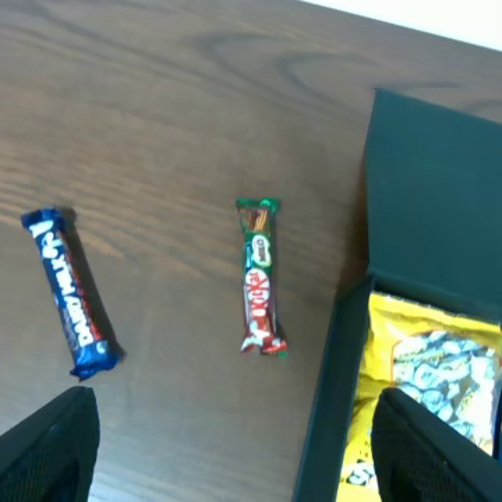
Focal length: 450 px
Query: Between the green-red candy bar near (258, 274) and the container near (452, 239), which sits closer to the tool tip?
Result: The green-red candy bar.
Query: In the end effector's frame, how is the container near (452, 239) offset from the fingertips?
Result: 178 mm to the right / 79 mm down / 261 mm forward.
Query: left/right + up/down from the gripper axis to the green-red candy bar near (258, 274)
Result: 21 mm to the right / 106 mm down.
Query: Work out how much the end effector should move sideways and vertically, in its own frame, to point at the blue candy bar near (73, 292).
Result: 122 mm to the left / 109 mm down.
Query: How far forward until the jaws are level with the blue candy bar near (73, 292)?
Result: 227 mm.
